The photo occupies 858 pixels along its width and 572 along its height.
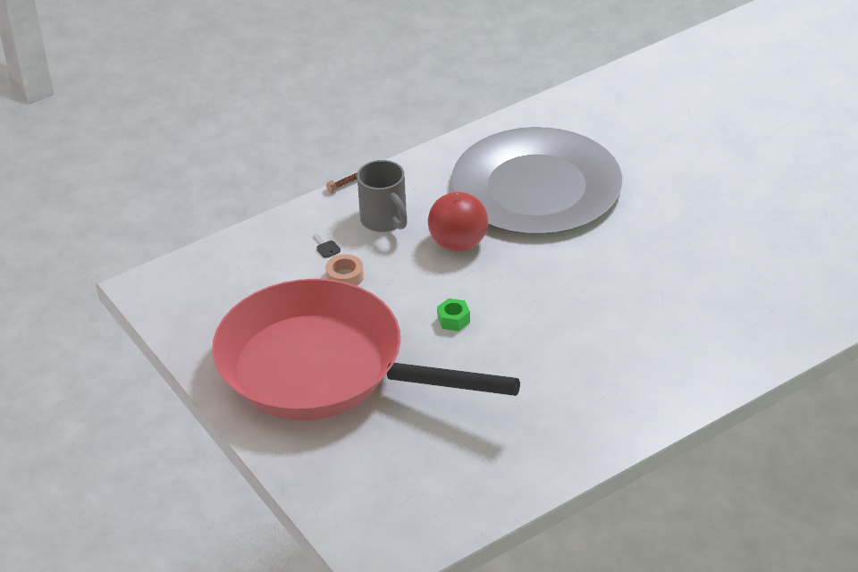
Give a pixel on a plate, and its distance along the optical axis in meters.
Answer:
(539, 179), 2.602 meters

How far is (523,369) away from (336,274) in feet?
0.979

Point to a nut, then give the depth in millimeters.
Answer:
(453,309), 2395 millimeters

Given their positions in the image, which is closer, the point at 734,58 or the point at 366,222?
the point at 366,222

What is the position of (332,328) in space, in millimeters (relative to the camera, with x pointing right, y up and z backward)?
(-127, -56, -2382)

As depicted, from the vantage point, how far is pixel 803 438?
3174 mm

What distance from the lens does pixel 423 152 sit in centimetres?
266.5

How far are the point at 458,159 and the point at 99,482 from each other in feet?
3.162

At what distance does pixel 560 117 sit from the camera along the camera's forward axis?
8.917ft

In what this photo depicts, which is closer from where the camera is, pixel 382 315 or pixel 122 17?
pixel 382 315

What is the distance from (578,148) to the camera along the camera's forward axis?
2641 mm

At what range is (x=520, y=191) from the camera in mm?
2582

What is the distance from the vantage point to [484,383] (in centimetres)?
221.0

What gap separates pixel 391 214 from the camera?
251.4 cm

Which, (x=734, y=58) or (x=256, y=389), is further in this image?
(x=734, y=58)

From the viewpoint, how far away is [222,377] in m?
2.261

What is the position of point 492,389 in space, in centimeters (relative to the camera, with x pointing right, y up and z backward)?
(7.8, -12.5, -220.7)

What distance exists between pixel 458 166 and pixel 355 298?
0.329 metres

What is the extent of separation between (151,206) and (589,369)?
1.622 metres
